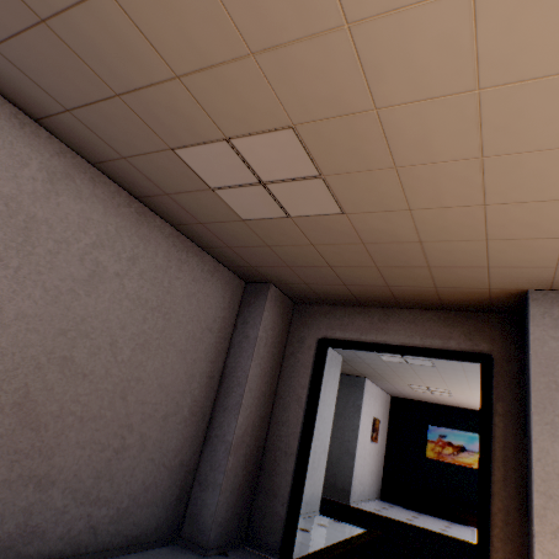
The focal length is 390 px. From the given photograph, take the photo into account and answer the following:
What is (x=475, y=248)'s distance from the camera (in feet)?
10.5

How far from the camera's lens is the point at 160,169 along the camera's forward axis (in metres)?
3.13

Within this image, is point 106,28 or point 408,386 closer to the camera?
point 106,28

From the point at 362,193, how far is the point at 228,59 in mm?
1308

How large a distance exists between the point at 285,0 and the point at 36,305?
262cm

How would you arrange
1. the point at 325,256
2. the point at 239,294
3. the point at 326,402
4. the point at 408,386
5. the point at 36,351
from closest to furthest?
the point at 36,351 → the point at 325,256 → the point at 239,294 → the point at 326,402 → the point at 408,386

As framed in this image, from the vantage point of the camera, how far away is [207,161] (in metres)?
2.89

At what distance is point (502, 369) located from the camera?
416cm

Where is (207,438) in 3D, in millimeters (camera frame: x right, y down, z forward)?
(-825, 1832, 4605)

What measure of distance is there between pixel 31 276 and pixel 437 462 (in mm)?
12049

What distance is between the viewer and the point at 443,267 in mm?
3649

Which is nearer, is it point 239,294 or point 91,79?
point 91,79

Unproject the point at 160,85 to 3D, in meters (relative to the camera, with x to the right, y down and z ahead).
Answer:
(-0.69, -1.13, 2.28)

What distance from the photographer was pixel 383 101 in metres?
2.04

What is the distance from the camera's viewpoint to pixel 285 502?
463cm

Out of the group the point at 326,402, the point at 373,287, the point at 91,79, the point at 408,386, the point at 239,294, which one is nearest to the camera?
the point at 91,79

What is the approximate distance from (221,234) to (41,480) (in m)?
2.50

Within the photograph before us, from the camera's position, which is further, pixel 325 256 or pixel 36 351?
pixel 325 256

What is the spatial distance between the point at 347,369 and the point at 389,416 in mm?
3859

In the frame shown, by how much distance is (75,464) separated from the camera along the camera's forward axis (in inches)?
128

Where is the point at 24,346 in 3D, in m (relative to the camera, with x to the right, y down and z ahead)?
(-1.83, 0.48, 2.88)

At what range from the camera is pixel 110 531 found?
356 centimetres

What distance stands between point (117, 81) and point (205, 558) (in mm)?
4302
